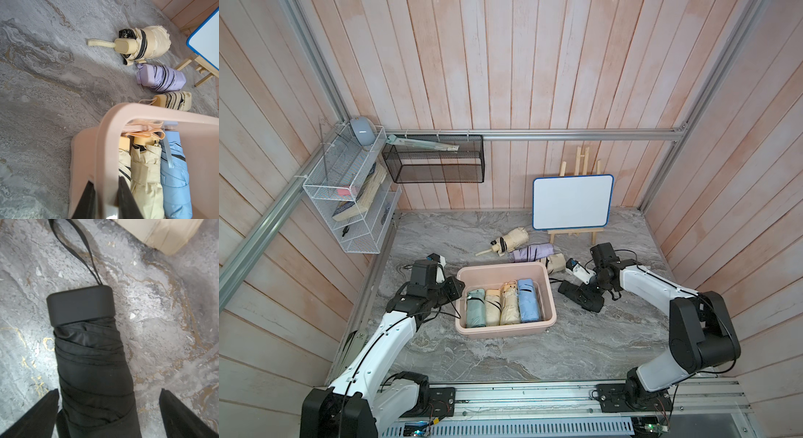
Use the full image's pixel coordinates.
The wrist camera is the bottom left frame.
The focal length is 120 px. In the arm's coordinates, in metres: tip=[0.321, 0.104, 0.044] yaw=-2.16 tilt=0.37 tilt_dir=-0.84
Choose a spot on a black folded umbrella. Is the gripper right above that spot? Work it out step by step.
Black folded umbrella: pixel (86, 332)
Spot straight below the gripper: (108, 375)
Error right in the image ~ -0.019 m
Error up in the image ~ 0.046 m
Image right, in the arm's axes = (cos(yaw), sin(yaw)) = (cos(-2.16), sin(-2.16)) = (-0.556, -0.831)
Image up, in the arm's axes = (-sin(yaw), cos(yaw)) = (0.831, -0.556)
Move = error right * image right + error up * image up = -0.019 * (-0.556, -0.831) + 0.046 * (0.831, -0.556) = (0.049, -0.010) m
Target = tip + move = (0.321, 0.104) + (0.049, -0.010) = (0.370, 0.094) m
Distance to move = sqrt(0.049**2 + (-0.010)**2) = 0.050 m
Lined up (within 0.02 m)? 0.050 >= 0.02, so no
